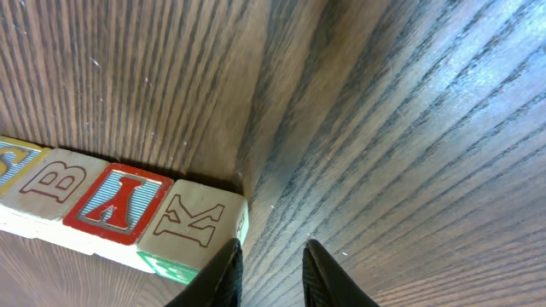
What's the along-axis gap between the gripper tips and the small wooden block at <40, 199>?
about 17 mm
The small wooden block at <40, 199> is the target. How far do I shift sideways and vertically to align?
90 mm to the left, then 10 mm up
